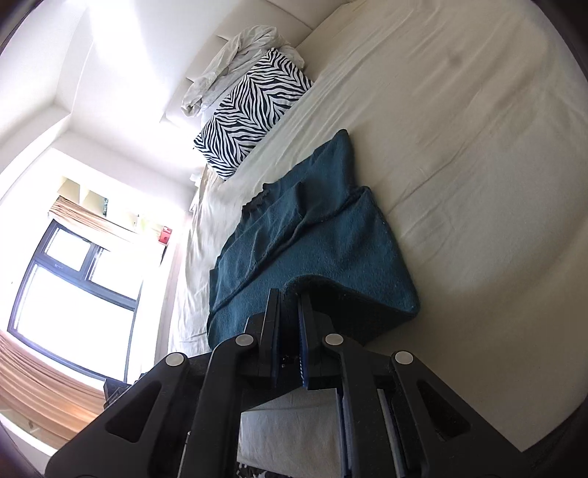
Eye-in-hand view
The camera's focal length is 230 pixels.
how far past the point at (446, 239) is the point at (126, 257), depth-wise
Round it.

Approximately 2.2 meters.

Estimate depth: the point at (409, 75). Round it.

Estimated at 0.3 meters.

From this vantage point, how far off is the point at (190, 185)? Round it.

It's about 2.5 meters away.

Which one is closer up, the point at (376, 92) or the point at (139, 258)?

The point at (376, 92) is closer.

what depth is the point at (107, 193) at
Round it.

Approximately 2.0 meters.

